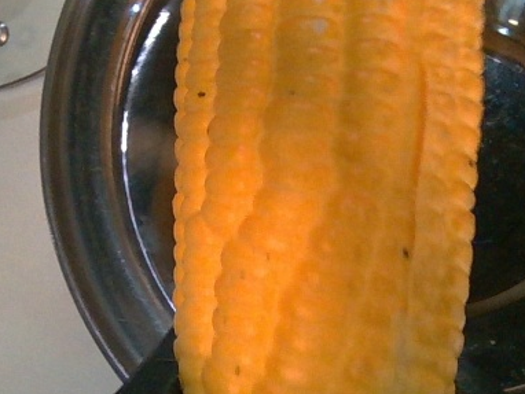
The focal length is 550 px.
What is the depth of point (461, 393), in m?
0.074
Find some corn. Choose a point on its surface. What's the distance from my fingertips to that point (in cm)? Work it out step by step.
Where the fingertips would meet: at (299, 332), depth ≈ 10.0 cm
Corn: at (330, 66), depth ≈ 7.2 cm
Forward = object depth − fingertip depth = 7.2 − 10.0 = -2.8 cm
Right of the fingertips ≈ 0.2 cm
Down from the fingertips ≈ -4.1 cm
Distance = √(forward² + right² + down²) = √((-2.8)² + 0.2² + (-4.1)²) = 5.0 cm
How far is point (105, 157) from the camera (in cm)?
18.4
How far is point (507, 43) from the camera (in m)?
0.244
